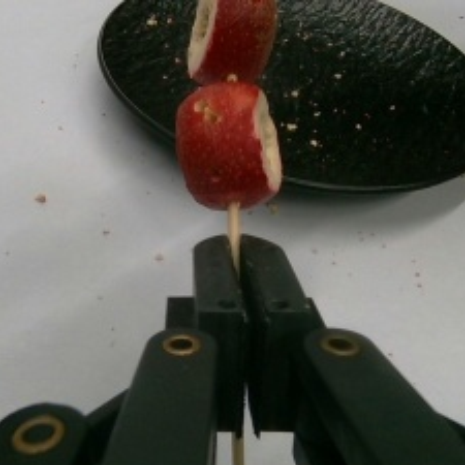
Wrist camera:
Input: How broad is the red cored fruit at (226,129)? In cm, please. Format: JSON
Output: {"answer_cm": 2.0}
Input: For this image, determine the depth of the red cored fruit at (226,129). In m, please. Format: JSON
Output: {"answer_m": 0.084}
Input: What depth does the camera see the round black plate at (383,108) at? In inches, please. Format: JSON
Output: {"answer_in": 9.3}
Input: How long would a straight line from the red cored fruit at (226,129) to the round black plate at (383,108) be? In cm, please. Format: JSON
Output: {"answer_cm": 18.6}
